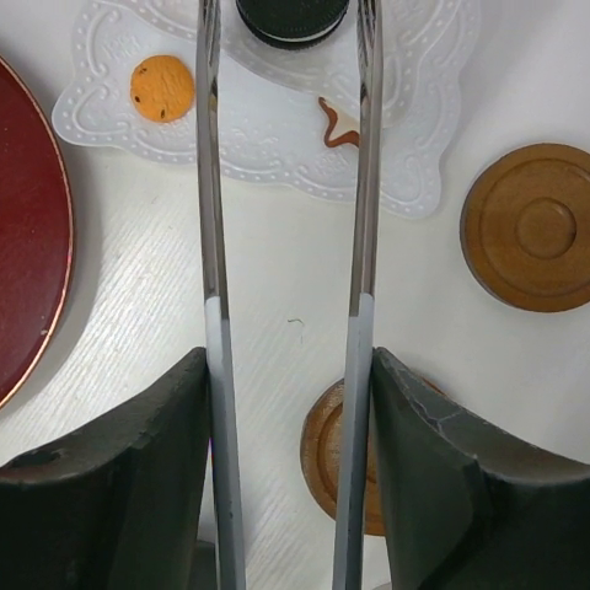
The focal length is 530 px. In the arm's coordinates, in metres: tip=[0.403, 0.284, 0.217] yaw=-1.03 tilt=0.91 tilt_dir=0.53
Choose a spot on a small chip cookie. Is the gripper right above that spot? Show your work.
Small chip cookie: pixel (161, 79)
Going straight down, the gripper lands at: (288, 328)
Offset right in the picture: about -0.081 m
Offset up in the picture: about 0.161 m
Picture right, in the arm's axes = (cos(yaw), sin(yaw)) = (cos(-1.03), sin(-1.03)) = (0.515, -0.857)
Picture up, in the arm's axes = (-sin(yaw), cos(yaw)) = (0.857, 0.515)
Move = offset right * picture right + offset up * picture up = -0.081 * (0.515, -0.857) + 0.161 * (0.857, 0.515) = (0.096, 0.152) m
New position = tip + move = (0.403, 0.284) + (0.096, 0.152) = (0.499, 0.436) m
Distance to move = sqrt(0.096^2 + 0.152^2) = 0.180 m
Lined up (within 0.02 m)? 0.180 >= 0.02, so no
